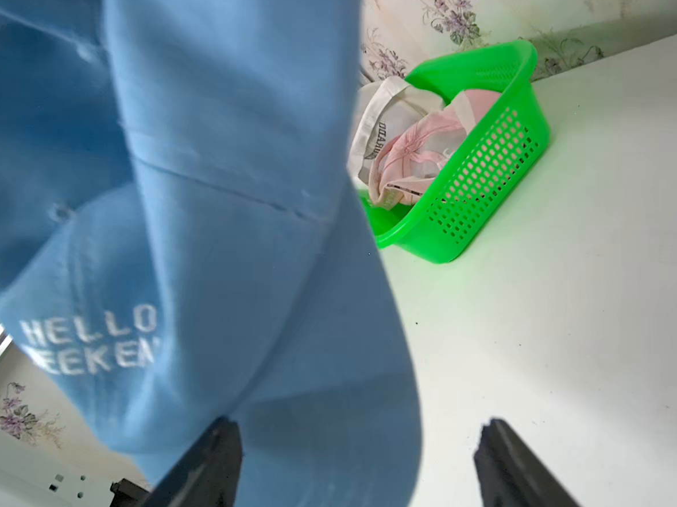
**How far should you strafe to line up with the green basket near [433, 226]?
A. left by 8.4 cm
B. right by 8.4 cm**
B.

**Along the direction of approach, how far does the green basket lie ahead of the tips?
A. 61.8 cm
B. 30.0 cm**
B.

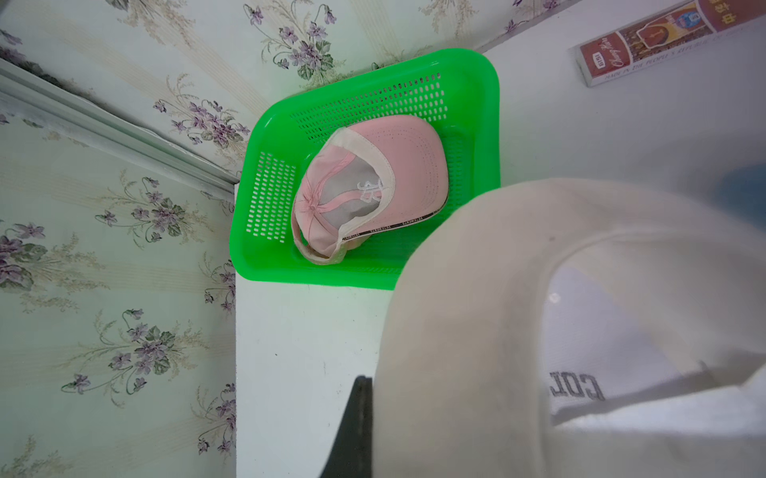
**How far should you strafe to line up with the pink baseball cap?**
Left by 0.7 cm.

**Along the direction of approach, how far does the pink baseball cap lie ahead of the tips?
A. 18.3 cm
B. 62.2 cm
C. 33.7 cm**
C.

